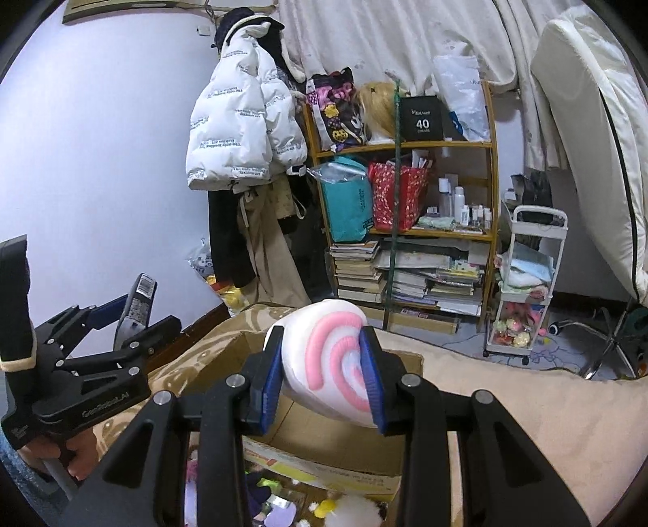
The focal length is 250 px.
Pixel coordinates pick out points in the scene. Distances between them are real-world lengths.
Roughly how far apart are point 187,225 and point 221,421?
125.9cm

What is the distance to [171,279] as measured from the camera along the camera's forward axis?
1.084 meters

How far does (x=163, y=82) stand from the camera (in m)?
0.798

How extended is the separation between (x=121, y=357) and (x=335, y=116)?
951mm

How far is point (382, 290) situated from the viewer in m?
1.064

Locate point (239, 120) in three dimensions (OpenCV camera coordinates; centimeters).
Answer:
(-27.1, -48.6, 68.4)

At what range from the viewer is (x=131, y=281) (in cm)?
91.4

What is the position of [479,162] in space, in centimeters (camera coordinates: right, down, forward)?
(66.7, -45.2, 84.3)

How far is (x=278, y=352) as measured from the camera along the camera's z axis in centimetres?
9.8

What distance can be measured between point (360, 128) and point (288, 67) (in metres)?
0.478

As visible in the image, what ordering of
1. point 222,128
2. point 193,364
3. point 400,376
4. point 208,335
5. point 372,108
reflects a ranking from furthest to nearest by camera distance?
point 372,108 > point 222,128 > point 208,335 > point 193,364 > point 400,376

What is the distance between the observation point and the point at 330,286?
123.5cm

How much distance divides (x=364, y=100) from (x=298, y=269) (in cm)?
84.1

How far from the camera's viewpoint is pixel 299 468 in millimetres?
178

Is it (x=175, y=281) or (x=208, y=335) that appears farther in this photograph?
(x=175, y=281)

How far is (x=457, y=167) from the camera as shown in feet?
2.999

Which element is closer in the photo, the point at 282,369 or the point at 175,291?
the point at 282,369

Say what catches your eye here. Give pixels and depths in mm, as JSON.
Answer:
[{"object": "crowded wooden bookshelf", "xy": [439, 144], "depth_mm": 700}, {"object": "swirl plush", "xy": [324, 357], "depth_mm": 100}]
